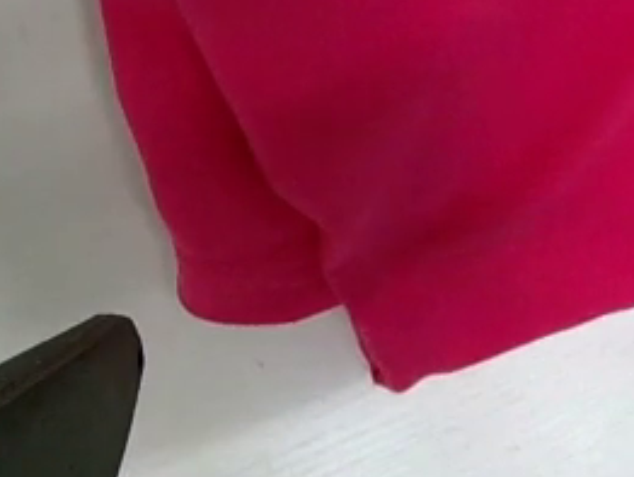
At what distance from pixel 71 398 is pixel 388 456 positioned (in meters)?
0.158

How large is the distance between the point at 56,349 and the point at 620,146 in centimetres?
13.0

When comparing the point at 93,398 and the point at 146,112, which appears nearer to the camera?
the point at 93,398

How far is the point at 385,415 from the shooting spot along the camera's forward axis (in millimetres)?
262

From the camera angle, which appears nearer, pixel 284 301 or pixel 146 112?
pixel 146 112

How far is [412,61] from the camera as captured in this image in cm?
17.7

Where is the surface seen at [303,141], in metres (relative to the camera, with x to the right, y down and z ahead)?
(-0.002, -0.018, 0.182)

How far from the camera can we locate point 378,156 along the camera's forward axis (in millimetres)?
187

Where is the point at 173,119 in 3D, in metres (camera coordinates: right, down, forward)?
(-0.027, -0.022, 0.184)

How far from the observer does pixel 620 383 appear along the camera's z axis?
0.924 feet

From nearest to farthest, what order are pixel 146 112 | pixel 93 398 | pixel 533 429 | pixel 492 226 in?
pixel 93 398, pixel 146 112, pixel 492 226, pixel 533 429

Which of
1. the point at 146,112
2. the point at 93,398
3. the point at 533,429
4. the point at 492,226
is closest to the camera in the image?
the point at 93,398

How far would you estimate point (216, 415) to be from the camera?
24.6 centimetres

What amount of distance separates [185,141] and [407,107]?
0.043 m

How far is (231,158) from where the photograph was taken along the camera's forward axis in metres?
0.190

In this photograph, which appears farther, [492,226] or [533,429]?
[533,429]

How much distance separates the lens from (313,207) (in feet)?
0.627

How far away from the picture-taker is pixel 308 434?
25.8 centimetres

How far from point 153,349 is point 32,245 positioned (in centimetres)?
4.0

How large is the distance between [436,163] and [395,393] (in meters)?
0.087

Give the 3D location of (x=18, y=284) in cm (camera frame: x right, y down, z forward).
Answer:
(-6.2, 1.0, 20.9)

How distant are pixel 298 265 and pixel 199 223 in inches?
0.94

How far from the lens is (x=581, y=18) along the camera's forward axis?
0.602 feet
